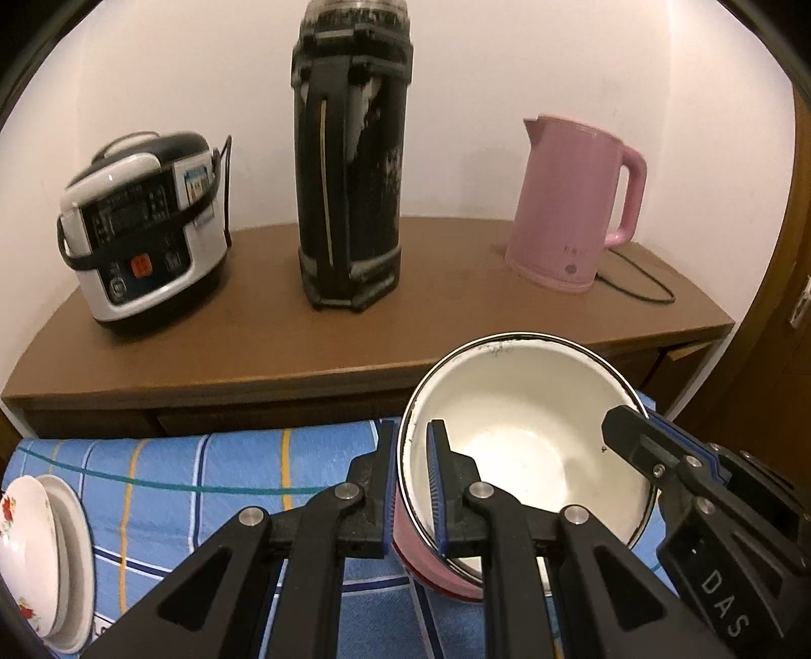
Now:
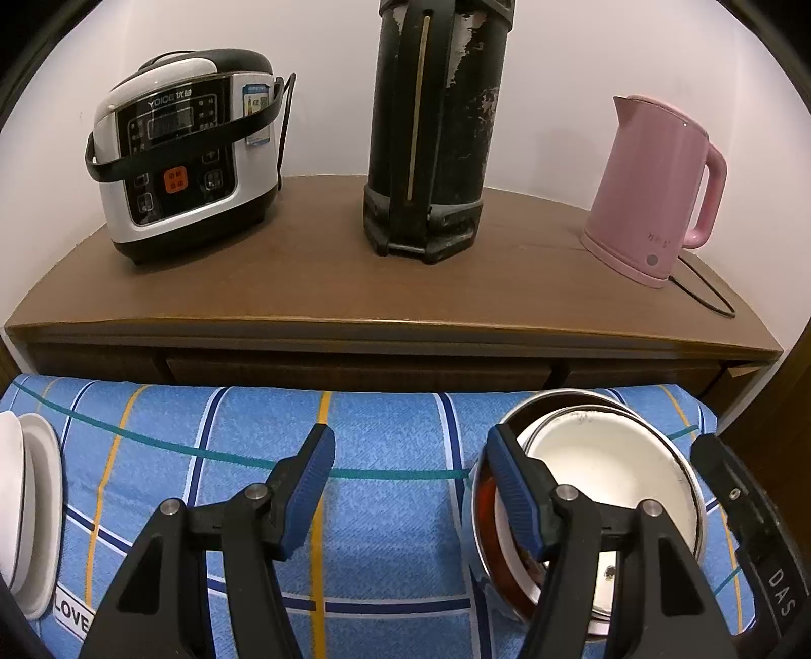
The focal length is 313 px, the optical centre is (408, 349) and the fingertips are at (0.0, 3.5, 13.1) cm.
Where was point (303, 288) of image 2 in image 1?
[256, 348]
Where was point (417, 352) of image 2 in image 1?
[350, 390]
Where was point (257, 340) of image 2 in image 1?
[226, 395]
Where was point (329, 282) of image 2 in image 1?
[276, 340]
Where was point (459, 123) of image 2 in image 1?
[367, 187]
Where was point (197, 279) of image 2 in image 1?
[172, 348]
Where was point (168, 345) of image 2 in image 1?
[157, 406]
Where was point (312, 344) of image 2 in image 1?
[269, 394]
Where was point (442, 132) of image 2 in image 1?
[350, 204]
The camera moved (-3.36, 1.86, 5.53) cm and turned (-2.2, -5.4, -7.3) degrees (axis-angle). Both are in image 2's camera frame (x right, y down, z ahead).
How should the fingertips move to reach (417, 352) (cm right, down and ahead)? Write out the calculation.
Same point in image 1: (350, 390)
Lens distortion: small
Without the rotation = (350, 390) rotated by (2.2, 5.4, 7.3) degrees = (376, 372)
Shift in x = 376 − 417 = -41 px
Pixels from centre = 376 − 408 = -32 px
Depth = (focal length × move right − pixels from centre × move ahead) ÷ shift = (313 × (-3.36) − (-32) × 5.53) ÷ (-41) = (-1051.68 − (-176.96)) ÷ (-41) = -874.72 ÷ (-41) = 21.3 cm
Right of the camera = (x − centre x) × depth ÷ focal length = (417 − 408) × 21.3 ÷ 313 = 0.6 cm
Down from the camera = (y − centre y) × depth ÷ focal length = (352 − 349) × 21.3 ÷ 313 = 0.2 cm
Offset = (right, down, depth) − fingertips = (0.6, 0.2, 21.3) − (0.0, 3.5, 13.1) = (0.6, -3.3, 8.2) cm
Would the fingertips close on that exact spot? no
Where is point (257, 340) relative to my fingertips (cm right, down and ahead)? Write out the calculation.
Same point in image 1: (226, 395)
Lens distortion: too large to triangulate
Depth by eye ≈ 19.4 cm
Right of the camera ≈ -10.2 cm
Down from the camera ≈ -0.6 cm
Offset = (right, down, depth) − fingertips = (-10.2, -0.6, 19.4) − (0.0, 3.5, 13.1) = (-10.2, -4.1, 6.3) cm
Would the fingertips close on that exact spot? no
